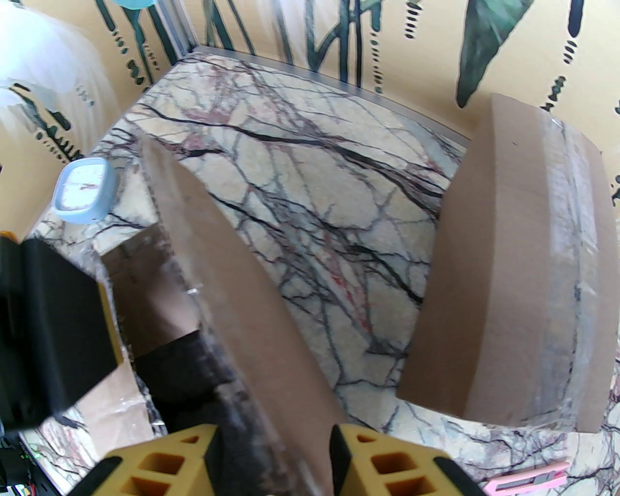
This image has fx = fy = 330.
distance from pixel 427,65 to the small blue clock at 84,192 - 48 centimeters
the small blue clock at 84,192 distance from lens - 38 centimeters
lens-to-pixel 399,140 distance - 37 centimeters
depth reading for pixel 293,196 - 36 centimeters
